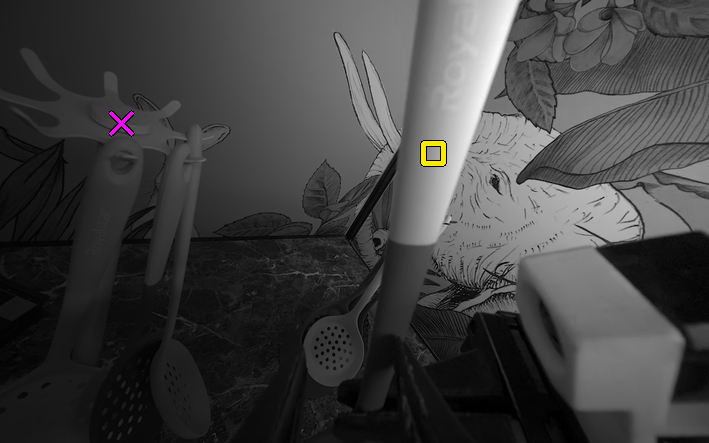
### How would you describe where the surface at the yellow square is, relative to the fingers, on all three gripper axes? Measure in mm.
In the end effector's own frame, reaching the surface at the yellow square takes a move of 19 mm to the right, 74 mm up and 6 mm back.

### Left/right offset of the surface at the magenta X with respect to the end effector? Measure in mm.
The lateral offset of the surface at the magenta X from the gripper fingertips is 119 mm to the left.

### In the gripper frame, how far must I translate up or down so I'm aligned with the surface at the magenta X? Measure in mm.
According to the wrist camera, the surface at the magenta X sits relative to the claw's center line at 70 mm up.

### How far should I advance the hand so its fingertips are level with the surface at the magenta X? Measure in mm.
Along the tool axis, the surface at the magenta X sits beyond the tool tip by 75 mm.

